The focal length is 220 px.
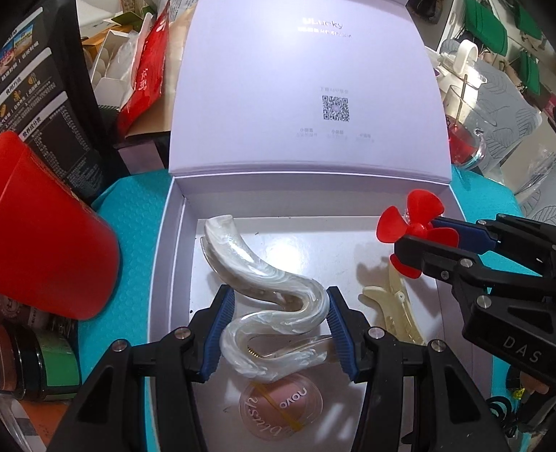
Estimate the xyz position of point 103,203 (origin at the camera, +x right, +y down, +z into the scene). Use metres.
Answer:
(-0.185, -0.026, 0.180)

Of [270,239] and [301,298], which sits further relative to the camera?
[270,239]

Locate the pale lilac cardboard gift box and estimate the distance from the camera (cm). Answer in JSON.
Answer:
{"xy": [173, 262], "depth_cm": 12.8}

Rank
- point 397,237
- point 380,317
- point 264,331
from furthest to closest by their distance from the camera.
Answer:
point 380,317 > point 397,237 > point 264,331

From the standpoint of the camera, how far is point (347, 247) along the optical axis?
6.93 inches

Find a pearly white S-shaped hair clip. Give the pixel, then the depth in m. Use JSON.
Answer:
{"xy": [267, 298], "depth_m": 0.113}

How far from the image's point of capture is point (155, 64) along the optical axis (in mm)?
126

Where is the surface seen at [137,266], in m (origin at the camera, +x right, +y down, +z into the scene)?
(-0.120, 0.034, 0.159)

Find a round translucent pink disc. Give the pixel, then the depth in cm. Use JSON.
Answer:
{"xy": [281, 408], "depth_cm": 10.6}

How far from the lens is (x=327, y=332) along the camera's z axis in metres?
0.138

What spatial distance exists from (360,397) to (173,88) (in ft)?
0.901

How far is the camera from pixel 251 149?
0.435ft

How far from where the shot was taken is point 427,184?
148 mm

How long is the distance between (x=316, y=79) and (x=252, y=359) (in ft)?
0.558

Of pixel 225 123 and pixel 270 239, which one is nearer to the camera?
pixel 225 123

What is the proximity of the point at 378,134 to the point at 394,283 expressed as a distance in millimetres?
113

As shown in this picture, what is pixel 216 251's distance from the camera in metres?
0.107

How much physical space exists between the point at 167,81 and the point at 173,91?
0.014 meters

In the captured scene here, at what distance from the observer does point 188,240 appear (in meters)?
0.156

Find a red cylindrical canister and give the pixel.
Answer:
(43, 241)

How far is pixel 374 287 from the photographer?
0.493 ft
